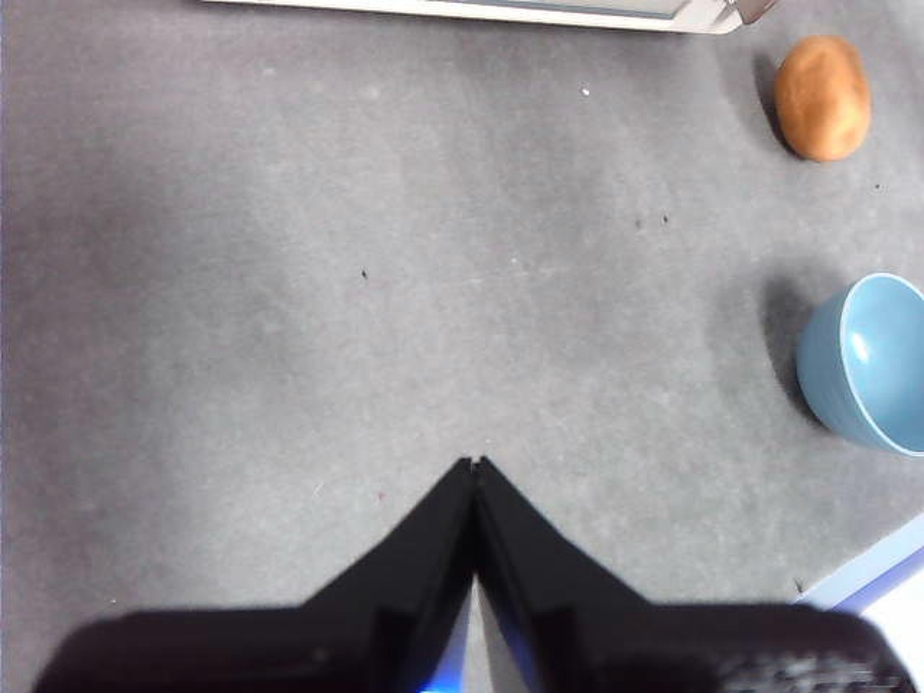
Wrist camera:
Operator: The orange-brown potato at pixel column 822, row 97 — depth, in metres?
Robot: 0.474m.
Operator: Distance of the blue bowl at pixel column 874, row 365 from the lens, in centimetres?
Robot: 47.4cm.
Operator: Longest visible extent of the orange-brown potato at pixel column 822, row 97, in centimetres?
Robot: 9.2cm.
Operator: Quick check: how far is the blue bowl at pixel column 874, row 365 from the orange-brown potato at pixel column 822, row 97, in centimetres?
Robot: 19.7cm.
